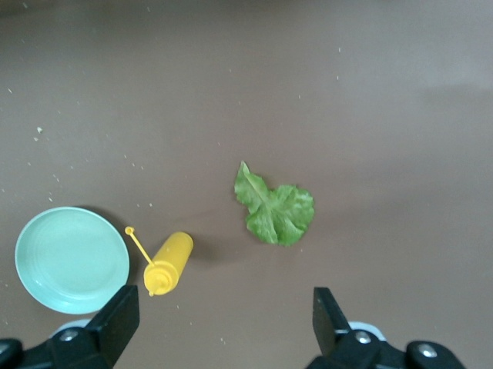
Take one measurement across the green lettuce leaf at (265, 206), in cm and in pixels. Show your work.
Physical size ≈ 14.4 cm
Opposite edges: (235, 193), (308, 226)
Apparent size = √((308 − 235)² + (226 − 193)²) = 80 px
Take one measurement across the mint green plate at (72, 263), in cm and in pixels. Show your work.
Physical size ≈ 19.1 cm
Opposite edges: (33, 296), (107, 222)
Apparent size = √((107 − 33)² + (296 − 222)²) = 105 px
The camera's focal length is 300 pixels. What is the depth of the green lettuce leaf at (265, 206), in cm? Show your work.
Distance = focal length × physical size / apparent size = 300 × 14.4 / 80 = 54.0 cm
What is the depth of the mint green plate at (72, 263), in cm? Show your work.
Distance = focal length × physical size / apparent size = 300 × 19.1 / 105 = 54.6 cm
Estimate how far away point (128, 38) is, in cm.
49.2
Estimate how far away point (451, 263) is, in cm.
56.2
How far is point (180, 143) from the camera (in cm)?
51.9
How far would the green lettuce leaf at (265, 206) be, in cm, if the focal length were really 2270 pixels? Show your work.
Distance = focal length × physical size / apparent size = 2270 × 14.4 / 80 = 408.6 cm
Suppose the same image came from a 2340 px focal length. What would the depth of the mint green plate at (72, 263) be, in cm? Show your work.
Distance = focal length × physical size / apparent size = 2340 × 19.1 / 105 = 425.7 cm
